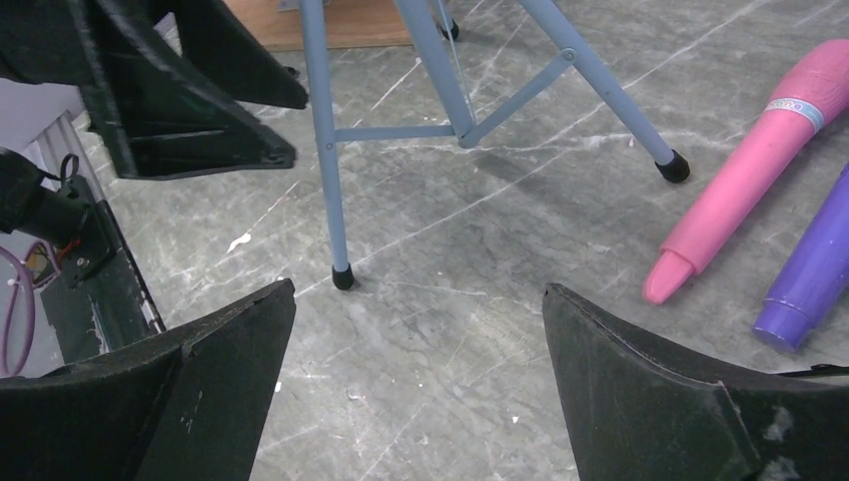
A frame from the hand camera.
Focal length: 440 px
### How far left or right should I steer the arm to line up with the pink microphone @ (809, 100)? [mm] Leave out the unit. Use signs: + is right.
+271

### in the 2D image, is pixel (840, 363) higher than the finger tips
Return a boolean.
False

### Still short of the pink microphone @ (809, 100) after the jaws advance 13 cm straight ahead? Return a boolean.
True

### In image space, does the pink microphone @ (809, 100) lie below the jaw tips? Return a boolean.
False

